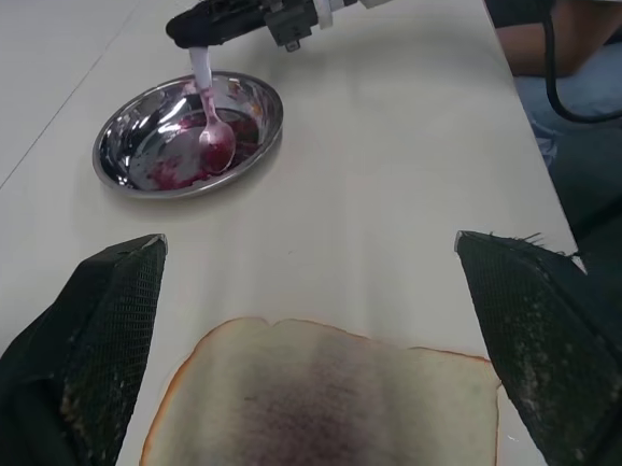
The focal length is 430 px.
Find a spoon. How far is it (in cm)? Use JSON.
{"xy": [216, 140], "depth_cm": 31.8}
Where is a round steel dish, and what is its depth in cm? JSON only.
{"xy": [154, 131], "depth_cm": 33.6}
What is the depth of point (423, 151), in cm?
28.0
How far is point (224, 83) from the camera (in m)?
0.34
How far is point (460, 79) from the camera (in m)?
0.33
